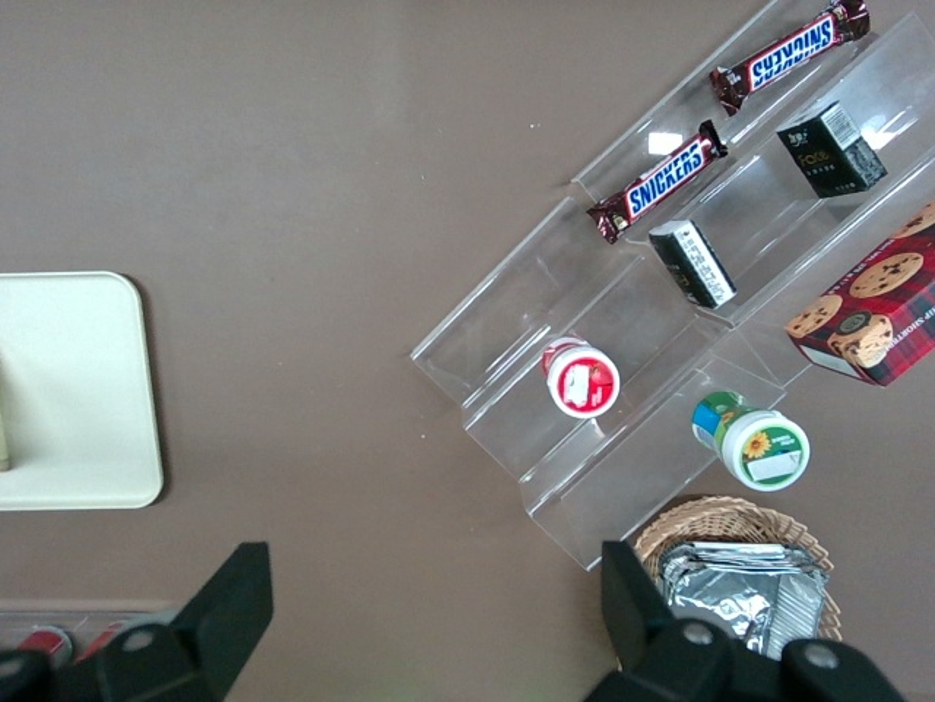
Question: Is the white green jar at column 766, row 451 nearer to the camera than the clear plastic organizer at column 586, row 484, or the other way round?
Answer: The white green jar

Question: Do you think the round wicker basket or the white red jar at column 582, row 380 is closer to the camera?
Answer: The white red jar

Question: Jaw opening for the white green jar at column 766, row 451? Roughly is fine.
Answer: 48 millimeters

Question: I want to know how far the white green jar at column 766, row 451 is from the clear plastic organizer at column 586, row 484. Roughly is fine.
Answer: 201 millimeters

